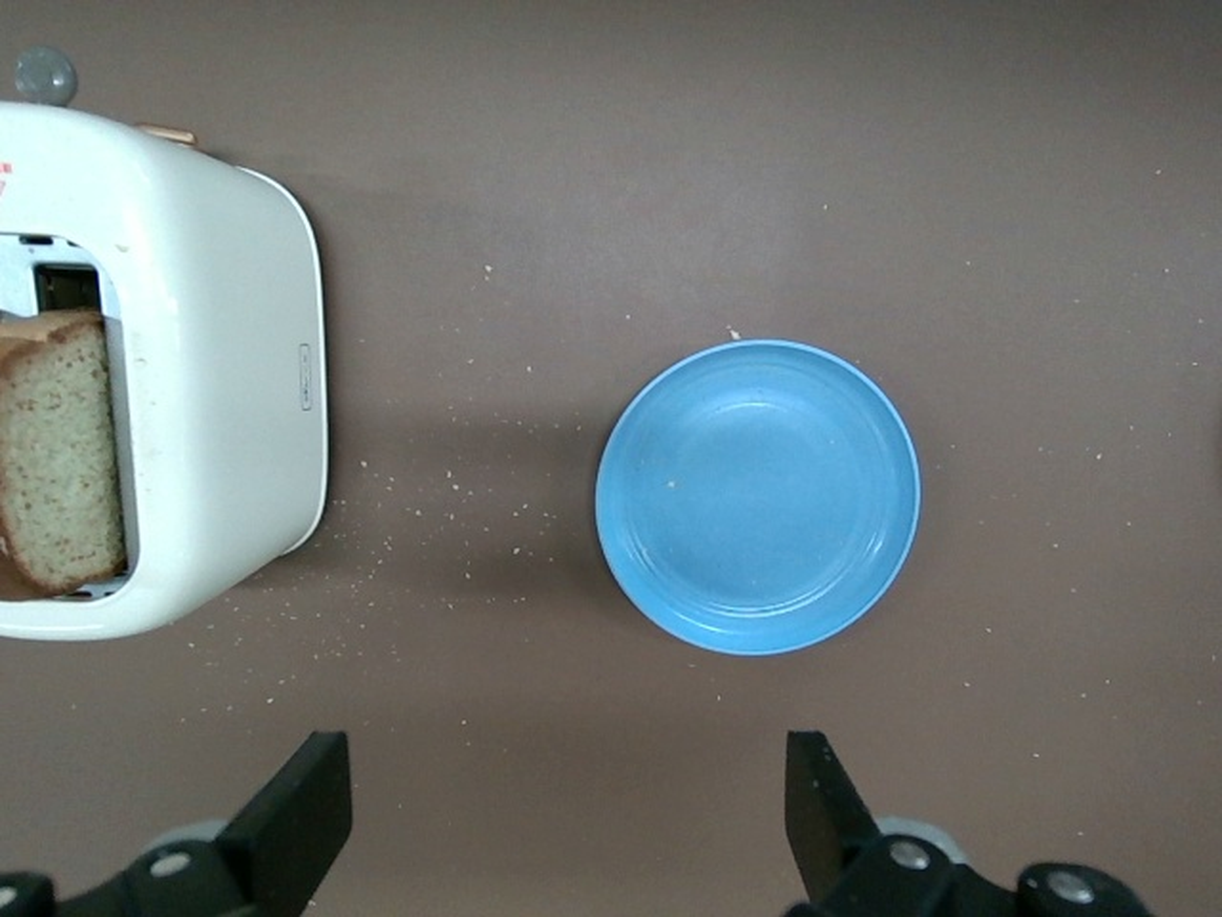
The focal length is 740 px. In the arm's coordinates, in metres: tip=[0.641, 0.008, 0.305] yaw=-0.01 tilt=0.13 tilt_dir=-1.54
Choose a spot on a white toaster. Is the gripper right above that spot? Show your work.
White toaster: at (220, 383)
Going straight down, the gripper lands at: (597, 467)
Offset right in the image ≈ -0.164 m
Offset up in the image ≈ 0.065 m
Image right, in the arm's axes = (cos(yaw), sin(yaw)) = (cos(-0.01), sin(-0.01)) = (1.000, -0.010)
Image up, in the arm's axes = (-sin(yaw), cos(yaw)) = (0.010, 1.000)
Move = offset right × image right + offset up × image up = -0.164 × (1.000, -0.010) + 0.065 × (0.010, 1.000) = (-0.163, 0.067) m
New position = tip + move = (0.641, 0.008) + (-0.163, 0.067) = (0.478, 0.075) m
Distance to move = √((-0.163)² + 0.067²) = 0.176 m
Lined up (within 0.02 m)? 0.176 ≥ 0.02, so no
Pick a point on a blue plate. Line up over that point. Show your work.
Blue plate: at (758, 497)
Going straight down, the gripper lands at: (597, 467)
Offset right in the image ≈ 0.101 m
Offset up in the image ≈ -0.024 m
Image right, in the arm's axes = (cos(yaw), sin(yaw)) = (cos(-0.01), sin(-0.01)) = (1.000, -0.010)
Image up, in the arm's axes = (-sin(yaw), cos(yaw)) = (0.010, 1.000)
Move = offset right × image right + offset up × image up = 0.101 × (1.000, -0.010) + (-0.024) × (0.010, 1.000) = (0.101, -0.025) m
New position = tip + move = (0.641, 0.008) + (0.101, -0.025) = (0.742, -0.017) m
Distance to move = √(0.101² + (-0.025)²) = 0.104 m
Lined up before the move (within 0.02 m)? 0.104 ≥ 0.02, so no
